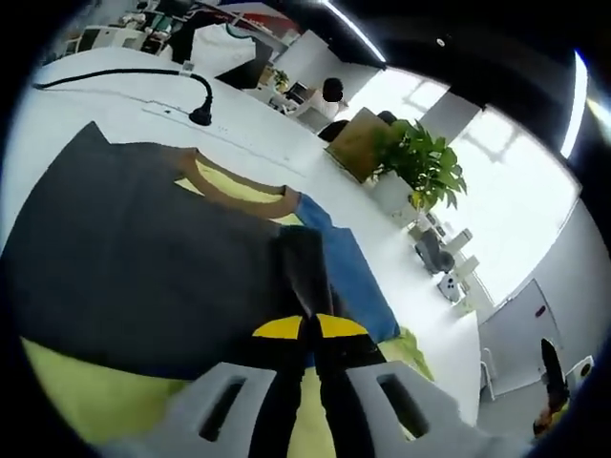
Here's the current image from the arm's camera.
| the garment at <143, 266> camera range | 7.2 centimetres. |
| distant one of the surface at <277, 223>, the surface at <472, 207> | The surface at <472, 207>. |
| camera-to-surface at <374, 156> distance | 70.4 centimetres. |
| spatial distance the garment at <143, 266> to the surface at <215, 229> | 6.1 centimetres. |
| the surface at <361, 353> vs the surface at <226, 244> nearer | The surface at <361, 353>. |
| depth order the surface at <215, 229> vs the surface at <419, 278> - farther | The surface at <419, 278>. |
